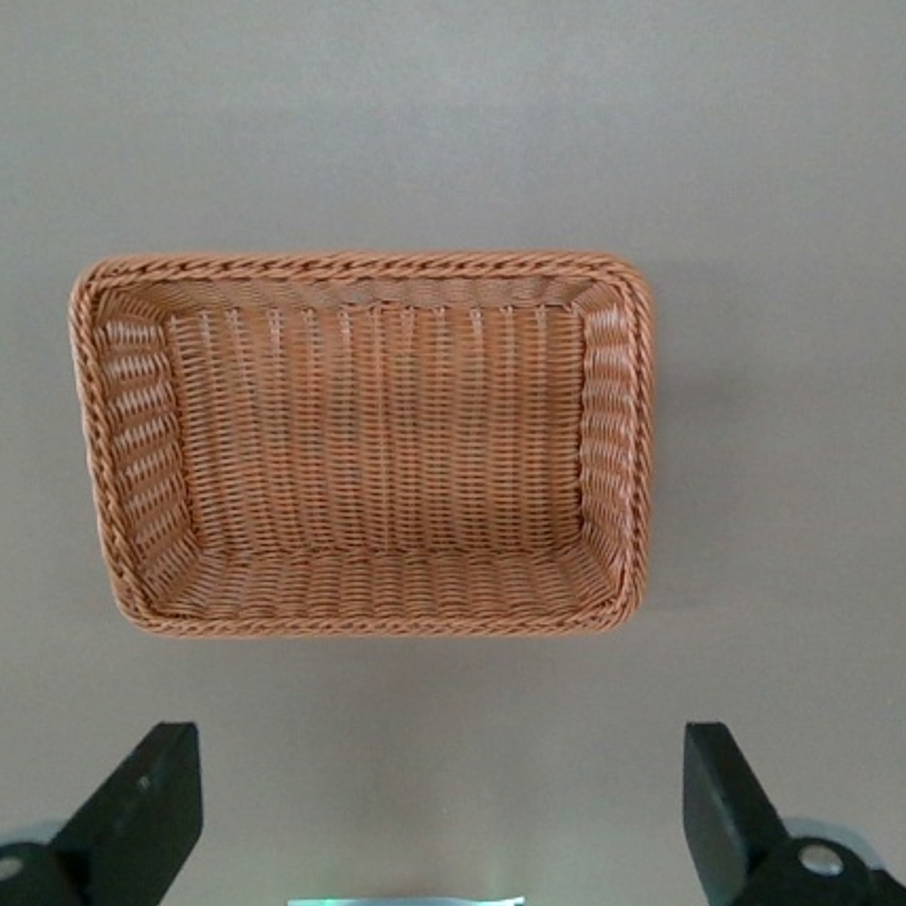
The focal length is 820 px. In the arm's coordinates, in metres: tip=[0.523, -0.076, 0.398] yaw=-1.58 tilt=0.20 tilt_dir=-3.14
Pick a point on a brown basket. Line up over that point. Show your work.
Brown basket: at (346, 443)
Where the gripper would land: (477, 354)
Gap right in the picture ≈ -0.091 m
Gap up in the picture ≈ -0.061 m
Picture right, in the arm's axes = (cos(yaw), sin(yaw)) = (cos(-1.58), sin(-1.58)) = (-0.009, -1.000)
Picture up, in the arm's axes = (-sin(yaw), cos(yaw)) = (1.000, -0.009)
Move = gap right * picture right + gap up * picture up = -0.091 * (-0.009, -1.000) + (-0.061) * (1.000, -0.009) = (-0.060, 0.092) m
Goal = tip + move = (0.523, -0.076) + (-0.060, 0.092) = (0.463, 0.016) m
Distance to move = sqrt((-0.060)^2 + 0.092^2) = 0.110 m
Already lined up (within 0.02 m)? 0.110 >= 0.02, so no
